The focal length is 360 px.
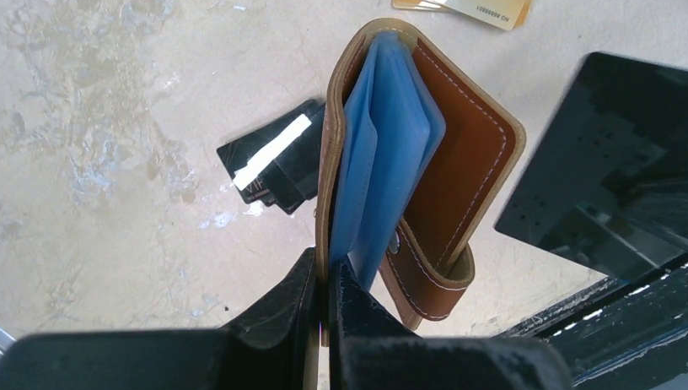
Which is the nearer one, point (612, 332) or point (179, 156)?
point (179, 156)

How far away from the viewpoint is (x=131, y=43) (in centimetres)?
28.7

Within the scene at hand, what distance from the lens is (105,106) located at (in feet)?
1.001

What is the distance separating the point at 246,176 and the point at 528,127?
236mm

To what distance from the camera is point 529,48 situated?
272 mm

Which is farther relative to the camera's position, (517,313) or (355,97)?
(517,313)

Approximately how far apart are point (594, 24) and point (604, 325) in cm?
27.4

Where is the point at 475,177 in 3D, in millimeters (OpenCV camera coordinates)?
(36, -5, 99)

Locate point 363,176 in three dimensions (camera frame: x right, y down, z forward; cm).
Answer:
(0.5, -0.5, 10.0)

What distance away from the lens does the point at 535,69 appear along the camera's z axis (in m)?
0.277

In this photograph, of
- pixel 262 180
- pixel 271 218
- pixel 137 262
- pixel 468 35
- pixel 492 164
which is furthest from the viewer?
pixel 137 262

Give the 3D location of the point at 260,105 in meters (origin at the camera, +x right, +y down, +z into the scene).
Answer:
(-0.068, -0.074, 0.298)

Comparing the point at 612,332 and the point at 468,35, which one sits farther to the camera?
the point at 612,332

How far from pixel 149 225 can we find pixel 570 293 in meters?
0.404

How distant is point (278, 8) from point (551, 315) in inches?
14.56

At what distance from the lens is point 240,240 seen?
0.341 metres

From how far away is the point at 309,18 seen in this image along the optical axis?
27.4 cm

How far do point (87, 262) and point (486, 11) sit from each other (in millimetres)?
421

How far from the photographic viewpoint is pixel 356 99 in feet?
0.343

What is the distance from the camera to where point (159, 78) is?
0.295 meters

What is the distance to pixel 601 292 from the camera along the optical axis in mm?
340

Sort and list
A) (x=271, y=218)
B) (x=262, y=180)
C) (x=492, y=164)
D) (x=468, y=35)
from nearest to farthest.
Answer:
1. (x=492, y=164)
2. (x=468, y=35)
3. (x=262, y=180)
4. (x=271, y=218)

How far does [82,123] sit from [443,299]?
33.9 centimetres
